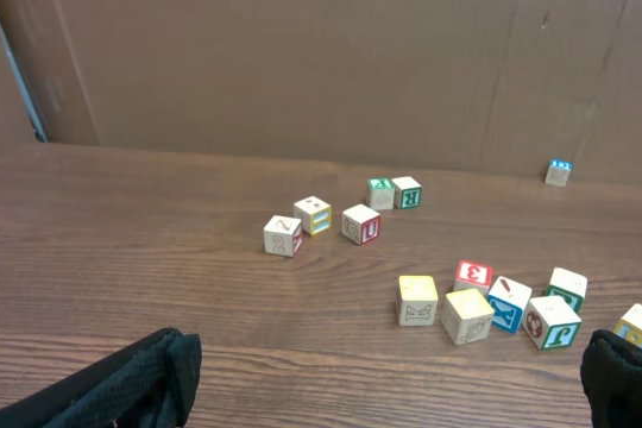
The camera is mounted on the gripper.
Does reaching the yellow-faced cube seen at (416, 295) mean moving the hand left or right?
Right, no doubt.

How far is the yellow-faced cube seen at (416, 295) in front of your fingers, counting only the gripper's forward direction, in inches?
Approx. 7.3 inches.

